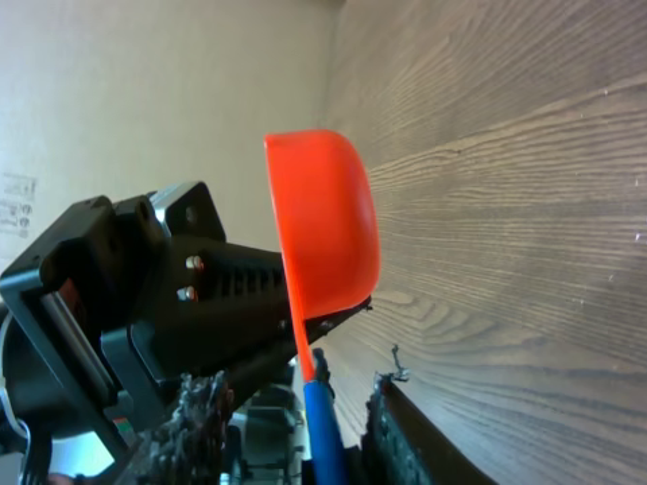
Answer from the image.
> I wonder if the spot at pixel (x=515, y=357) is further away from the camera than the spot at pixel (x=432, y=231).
no
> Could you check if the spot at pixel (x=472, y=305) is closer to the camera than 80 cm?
yes
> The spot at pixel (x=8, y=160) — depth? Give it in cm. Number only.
69.3
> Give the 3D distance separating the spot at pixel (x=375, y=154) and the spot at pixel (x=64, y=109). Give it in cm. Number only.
53.7
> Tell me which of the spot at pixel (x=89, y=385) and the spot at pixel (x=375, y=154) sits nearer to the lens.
spot at pixel (x=89, y=385)
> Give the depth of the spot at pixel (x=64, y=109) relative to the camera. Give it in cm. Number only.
72.4
